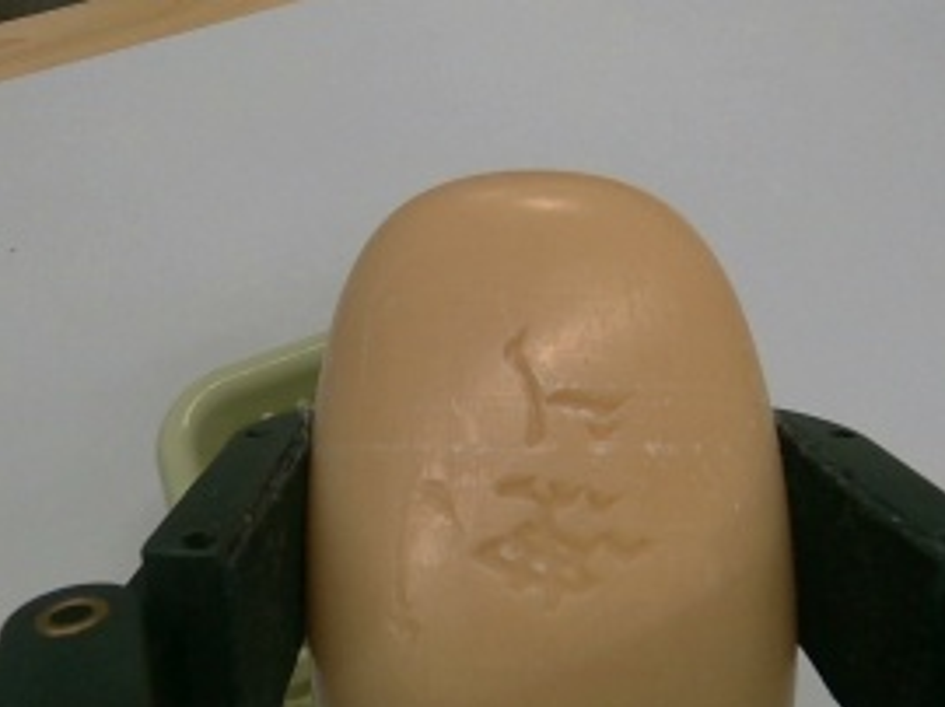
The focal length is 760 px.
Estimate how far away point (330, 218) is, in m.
0.24
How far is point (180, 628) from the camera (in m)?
0.07
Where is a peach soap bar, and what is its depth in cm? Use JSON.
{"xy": [554, 568], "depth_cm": 7.1}
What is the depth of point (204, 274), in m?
0.23
